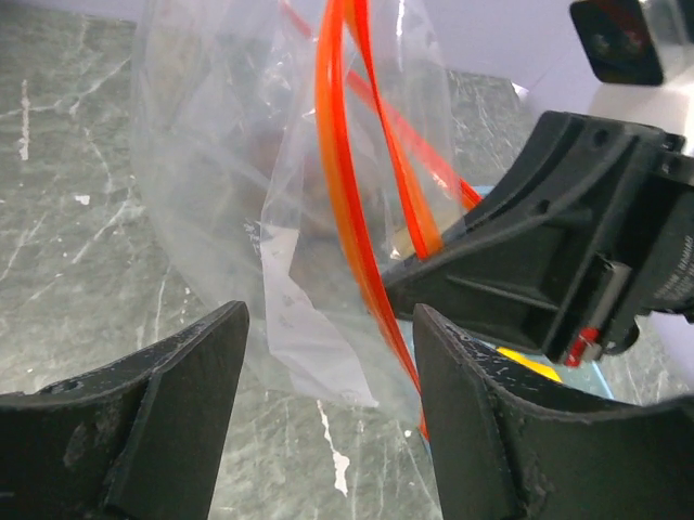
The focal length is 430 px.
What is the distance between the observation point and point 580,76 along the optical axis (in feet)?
2.654

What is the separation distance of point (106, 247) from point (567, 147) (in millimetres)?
389

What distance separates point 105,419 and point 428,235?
142mm

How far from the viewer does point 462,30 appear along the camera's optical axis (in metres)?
0.725

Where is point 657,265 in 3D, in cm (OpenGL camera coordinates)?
(12.3, -0.1, -16.6)

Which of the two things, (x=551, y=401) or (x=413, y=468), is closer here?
(x=551, y=401)

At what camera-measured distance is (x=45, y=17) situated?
0.487m

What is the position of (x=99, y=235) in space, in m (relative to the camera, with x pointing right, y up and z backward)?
(-0.234, 0.026, -0.400)

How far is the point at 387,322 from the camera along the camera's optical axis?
0.182m

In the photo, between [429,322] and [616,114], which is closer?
[429,322]

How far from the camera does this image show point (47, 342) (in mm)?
344

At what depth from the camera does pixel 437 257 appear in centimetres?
17.7

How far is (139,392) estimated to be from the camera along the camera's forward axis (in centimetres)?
7.9

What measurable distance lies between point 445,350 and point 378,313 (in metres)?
0.070

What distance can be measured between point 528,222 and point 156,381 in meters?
0.141

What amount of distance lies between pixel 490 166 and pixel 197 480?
702 mm

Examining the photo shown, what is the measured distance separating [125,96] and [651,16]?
499mm

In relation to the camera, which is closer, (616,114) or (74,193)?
(616,114)

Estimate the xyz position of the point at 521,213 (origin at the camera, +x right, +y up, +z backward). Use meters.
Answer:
(0.070, 0.020, -0.169)

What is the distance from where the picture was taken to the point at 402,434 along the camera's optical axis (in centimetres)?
43.1

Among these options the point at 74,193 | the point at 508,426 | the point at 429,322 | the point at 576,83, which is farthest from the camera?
the point at 576,83

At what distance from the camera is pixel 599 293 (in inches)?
6.60

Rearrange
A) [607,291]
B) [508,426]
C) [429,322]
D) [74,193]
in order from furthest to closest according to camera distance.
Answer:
1. [74,193]
2. [607,291]
3. [429,322]
4. [508,426]
